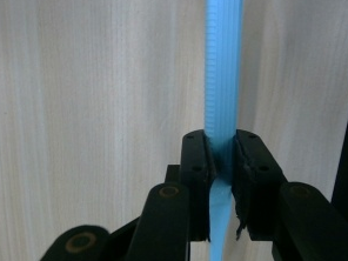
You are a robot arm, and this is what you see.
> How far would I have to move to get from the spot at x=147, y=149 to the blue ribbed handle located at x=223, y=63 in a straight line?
10.2 centimetres
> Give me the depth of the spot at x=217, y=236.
11.0 centimetres
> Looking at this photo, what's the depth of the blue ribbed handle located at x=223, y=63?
7.9 centimetres
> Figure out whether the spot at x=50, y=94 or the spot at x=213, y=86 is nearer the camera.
the spot at x=213, y=86
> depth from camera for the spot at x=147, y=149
17.1 centimetres
